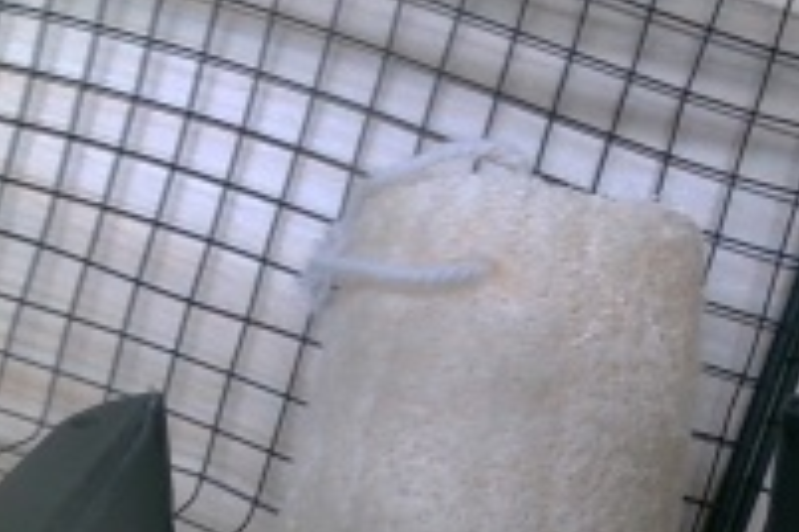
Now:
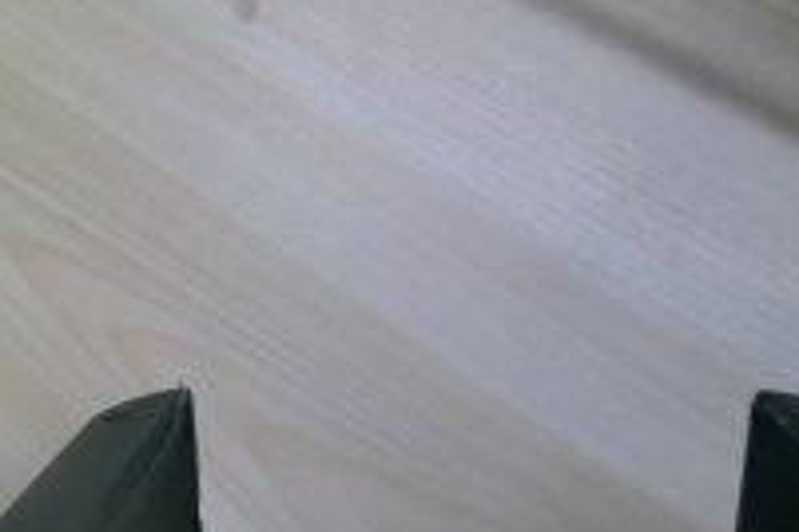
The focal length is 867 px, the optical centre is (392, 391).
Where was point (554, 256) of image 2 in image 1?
out of view
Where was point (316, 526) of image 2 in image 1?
out of view
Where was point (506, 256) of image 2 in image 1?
out of view
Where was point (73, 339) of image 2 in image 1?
out of view
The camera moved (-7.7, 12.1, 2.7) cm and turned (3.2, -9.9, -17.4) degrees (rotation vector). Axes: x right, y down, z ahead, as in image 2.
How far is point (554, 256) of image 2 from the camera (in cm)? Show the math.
In image 1: out of view, so can't triangulate
Depth: about 17.3 cm
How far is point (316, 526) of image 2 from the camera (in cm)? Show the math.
In image 1: out of view, so can't triangulate
Depth: about 18.3 cm
